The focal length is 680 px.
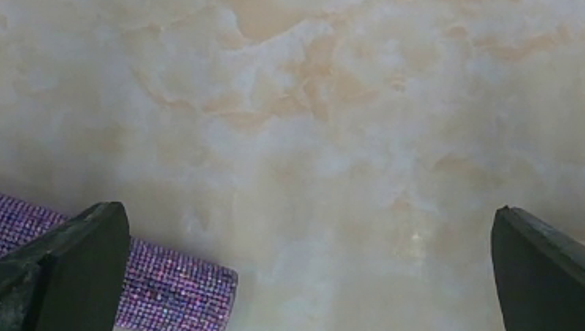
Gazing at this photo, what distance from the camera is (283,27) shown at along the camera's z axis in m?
0.34

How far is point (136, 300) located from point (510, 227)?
182mm

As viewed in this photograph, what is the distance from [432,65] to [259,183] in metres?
0.11

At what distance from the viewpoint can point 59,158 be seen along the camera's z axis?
313 mm

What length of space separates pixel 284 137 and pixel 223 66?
1.80 inches

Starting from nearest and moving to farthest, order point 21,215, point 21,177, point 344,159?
1. point 21,215
2. point 21,177
3. point 344,159

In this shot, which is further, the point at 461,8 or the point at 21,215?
the point at 461,8

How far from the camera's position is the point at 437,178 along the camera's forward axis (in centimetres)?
34.9

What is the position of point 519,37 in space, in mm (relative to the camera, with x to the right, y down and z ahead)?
(124, -70, 366)

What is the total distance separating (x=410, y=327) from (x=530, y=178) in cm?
10.2

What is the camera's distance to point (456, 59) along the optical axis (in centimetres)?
35.7

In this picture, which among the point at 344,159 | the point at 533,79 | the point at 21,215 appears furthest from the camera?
the point at 533,79

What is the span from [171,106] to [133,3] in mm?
53

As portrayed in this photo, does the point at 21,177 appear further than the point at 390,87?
No

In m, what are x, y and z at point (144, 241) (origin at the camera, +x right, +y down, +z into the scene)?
(-0.064, 0.033, 0.295)

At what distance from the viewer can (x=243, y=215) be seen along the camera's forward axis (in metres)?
0.33

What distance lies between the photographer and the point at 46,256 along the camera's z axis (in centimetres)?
11.0

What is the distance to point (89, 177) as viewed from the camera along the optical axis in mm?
315

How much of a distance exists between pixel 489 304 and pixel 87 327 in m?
0.27

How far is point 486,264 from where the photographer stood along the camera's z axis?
0.35m

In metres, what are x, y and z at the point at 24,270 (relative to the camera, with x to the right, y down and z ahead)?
(-0.040, 0.016, 0.103)

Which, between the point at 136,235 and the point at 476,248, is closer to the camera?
the point at 136,235

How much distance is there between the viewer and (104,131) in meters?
0.32
